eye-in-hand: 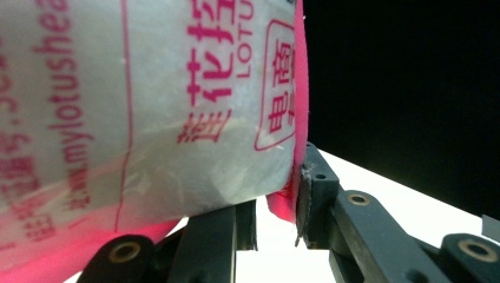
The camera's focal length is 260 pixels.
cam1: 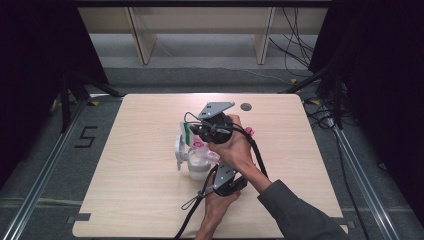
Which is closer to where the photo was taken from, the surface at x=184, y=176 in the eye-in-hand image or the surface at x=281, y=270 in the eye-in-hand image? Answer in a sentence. I'd say the surface at x=184, y=176 in the eye-in-hand image.
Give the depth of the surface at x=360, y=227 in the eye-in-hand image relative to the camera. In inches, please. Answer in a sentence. It's about 2.4 in away.
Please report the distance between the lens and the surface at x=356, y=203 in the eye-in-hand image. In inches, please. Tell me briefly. Close to 2.8 in.
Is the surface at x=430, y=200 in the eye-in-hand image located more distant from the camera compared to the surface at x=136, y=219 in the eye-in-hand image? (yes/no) yes
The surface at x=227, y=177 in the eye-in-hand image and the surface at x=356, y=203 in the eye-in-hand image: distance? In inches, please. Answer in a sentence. It comes to 1.4 in.
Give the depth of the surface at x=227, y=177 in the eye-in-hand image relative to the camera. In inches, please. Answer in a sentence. I'd say 2.7 in.
